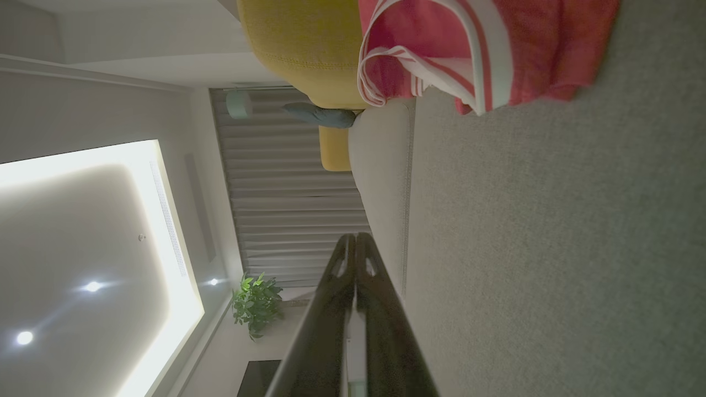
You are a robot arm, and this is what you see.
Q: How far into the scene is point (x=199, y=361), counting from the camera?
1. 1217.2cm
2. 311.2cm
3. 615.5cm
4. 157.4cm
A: 2. 311.2cm
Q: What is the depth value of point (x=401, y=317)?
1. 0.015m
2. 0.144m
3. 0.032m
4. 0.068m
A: 4. 0.068m
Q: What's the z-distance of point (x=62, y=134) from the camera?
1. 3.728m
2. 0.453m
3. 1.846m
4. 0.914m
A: 3. 1.846m
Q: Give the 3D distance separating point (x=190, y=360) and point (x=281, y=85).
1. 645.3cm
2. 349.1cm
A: 2. 349.1cm
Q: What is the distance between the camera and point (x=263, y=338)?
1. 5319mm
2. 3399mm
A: 2. 3399mm
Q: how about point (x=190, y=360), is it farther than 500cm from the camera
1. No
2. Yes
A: 1. No
